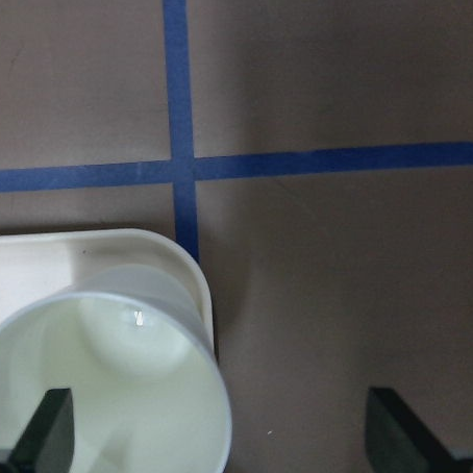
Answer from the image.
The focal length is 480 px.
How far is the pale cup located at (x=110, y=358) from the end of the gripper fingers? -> about 7.7 centimeters
